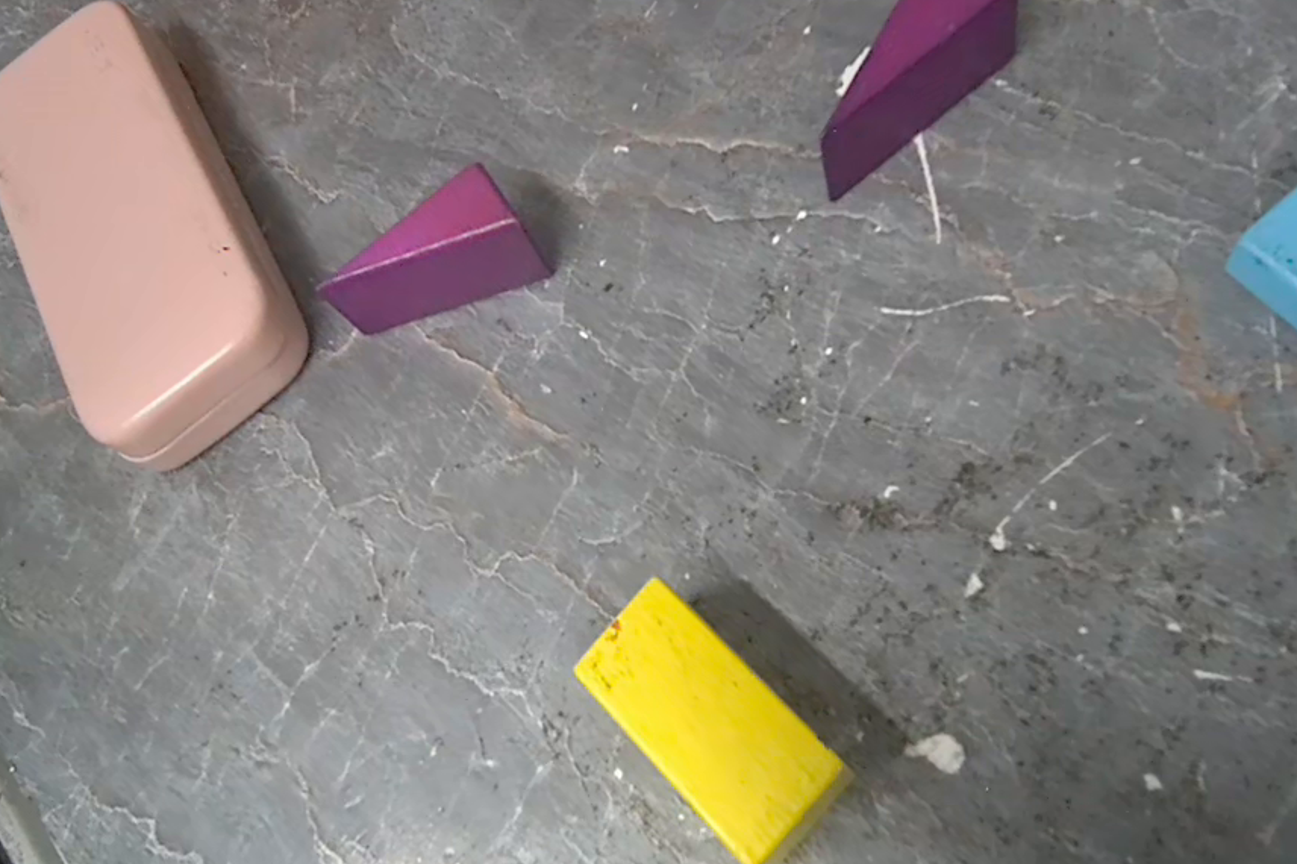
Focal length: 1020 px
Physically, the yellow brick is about 6.0 cm in length.
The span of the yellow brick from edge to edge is 2.8 cm.
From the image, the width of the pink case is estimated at 7.3 cm.
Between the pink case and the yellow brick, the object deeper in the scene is the pink case.
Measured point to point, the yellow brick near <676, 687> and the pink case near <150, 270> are 20.8 cm apart.
